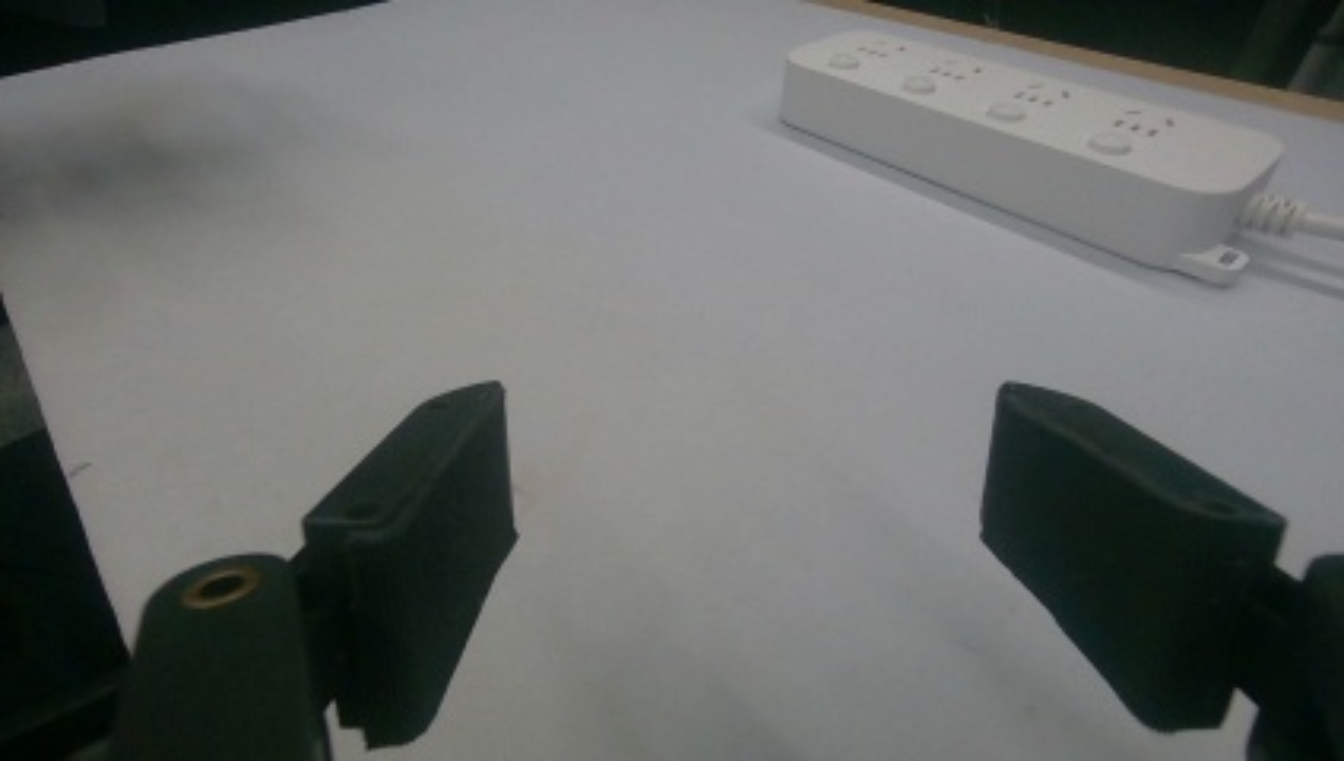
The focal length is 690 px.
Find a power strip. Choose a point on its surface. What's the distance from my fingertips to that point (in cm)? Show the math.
Where the fingertips would meet: at (725, 420), depth ≈ 11.2 cm
Power strip: at (1028, 134), depth ≈ 26.1 cm
Ahead = object depth - fingertip depth = 26.1 - 11.2 = 14.9 cm
Right of the fingertips ≈ 12.8 cm
Down from the fingertips ≈ -10.0 cm
Distance = sqrt(ahead^2 + right^2 + down^2) = sqrt(14.9^2 + 12.8^2 + (-10.0)^2) = 22.0 cm
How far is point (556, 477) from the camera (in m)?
0.182
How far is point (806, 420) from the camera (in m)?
0.197
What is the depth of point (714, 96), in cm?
37.9
